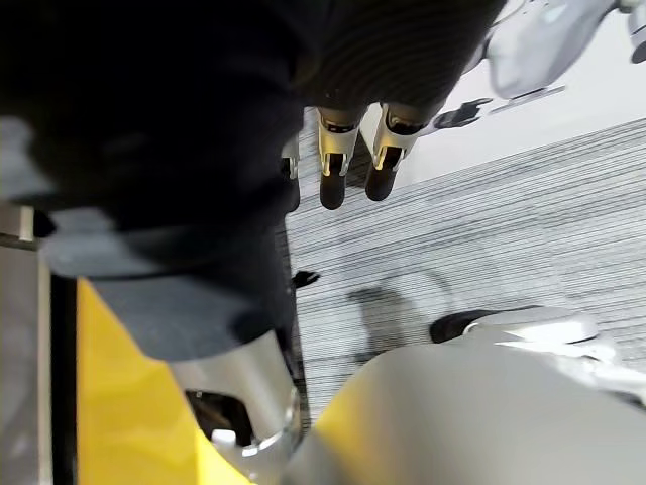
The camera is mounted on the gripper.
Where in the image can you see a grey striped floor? (485, 244)
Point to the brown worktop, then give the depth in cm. I don't see any brown worktop in this image.
